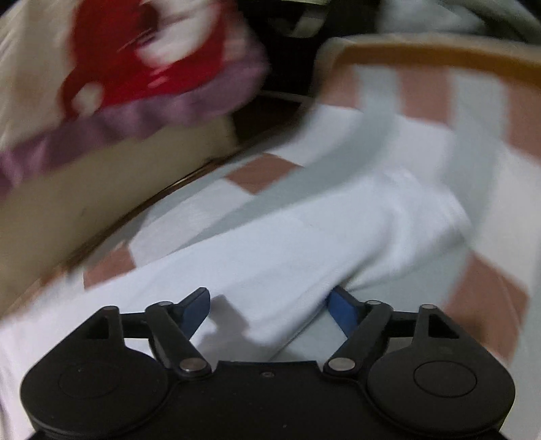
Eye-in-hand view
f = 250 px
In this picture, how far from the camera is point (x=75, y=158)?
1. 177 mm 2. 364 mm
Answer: 1. 177 mm
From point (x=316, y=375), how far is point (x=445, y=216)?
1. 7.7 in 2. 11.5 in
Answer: 1. 7.7 in
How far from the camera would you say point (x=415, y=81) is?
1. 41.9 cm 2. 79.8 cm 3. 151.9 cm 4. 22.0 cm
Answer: 4. 22.0 cm
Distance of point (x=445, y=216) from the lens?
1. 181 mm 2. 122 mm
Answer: 1. 181 mm
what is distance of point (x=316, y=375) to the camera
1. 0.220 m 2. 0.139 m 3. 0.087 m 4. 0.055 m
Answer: 4. 0.055 m
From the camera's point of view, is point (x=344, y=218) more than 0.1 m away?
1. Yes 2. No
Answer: 1. Yes
